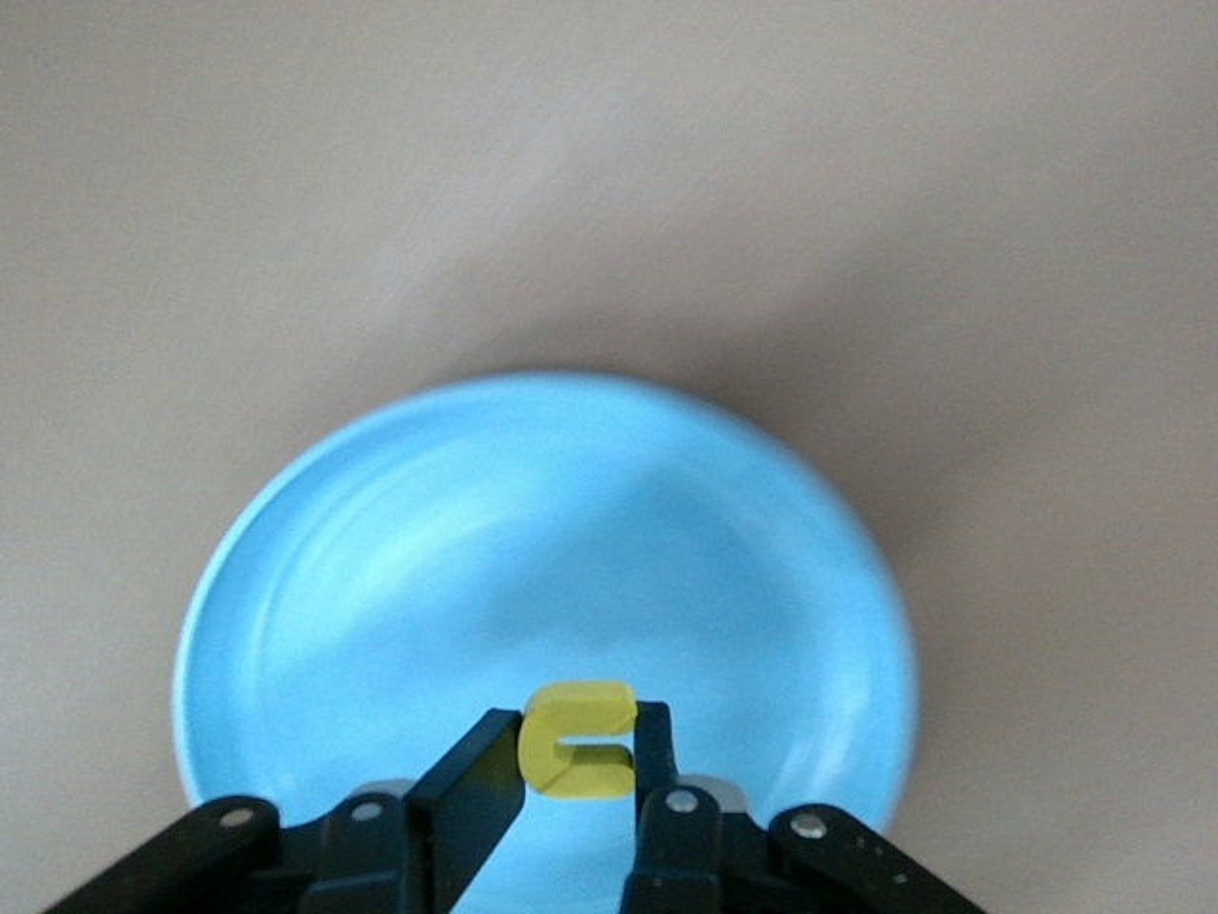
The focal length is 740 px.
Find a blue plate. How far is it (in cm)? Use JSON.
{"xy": [501, 537], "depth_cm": 20.0}
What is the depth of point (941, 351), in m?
0.199
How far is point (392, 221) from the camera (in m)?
0.185
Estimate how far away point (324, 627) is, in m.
0.204
